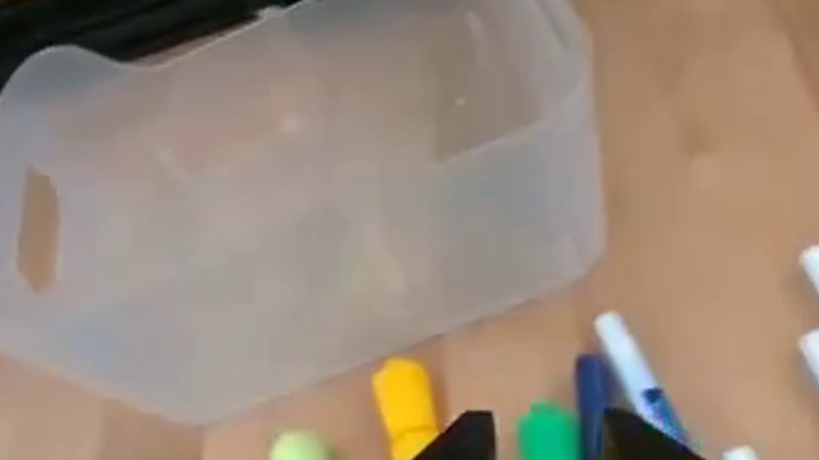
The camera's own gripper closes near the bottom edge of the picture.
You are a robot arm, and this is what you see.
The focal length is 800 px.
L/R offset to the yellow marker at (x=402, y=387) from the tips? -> Left: 32 mm
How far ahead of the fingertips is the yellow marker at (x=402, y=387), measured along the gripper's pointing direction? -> Roughly 127 mm
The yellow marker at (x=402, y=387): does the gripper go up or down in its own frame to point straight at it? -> Down
